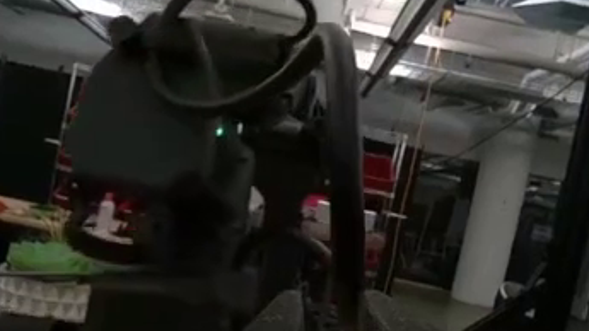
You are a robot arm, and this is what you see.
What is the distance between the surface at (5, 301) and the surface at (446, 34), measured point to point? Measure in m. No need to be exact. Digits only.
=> 4.10
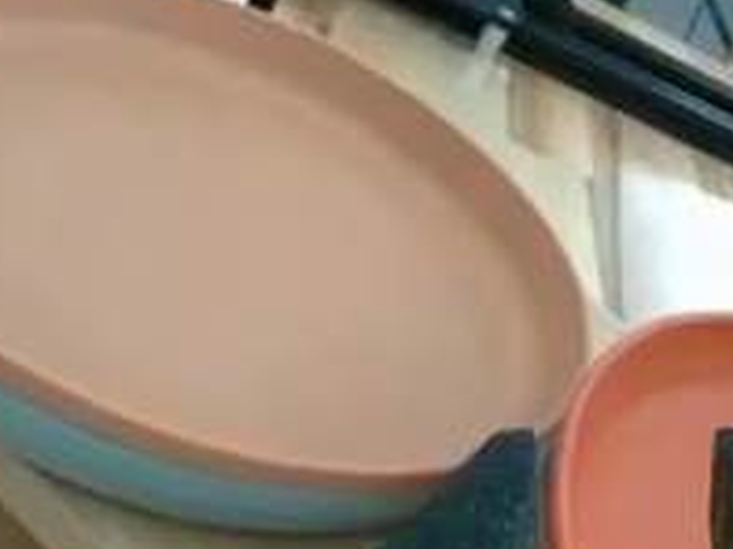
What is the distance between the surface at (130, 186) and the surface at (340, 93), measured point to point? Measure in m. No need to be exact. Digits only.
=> 0.08
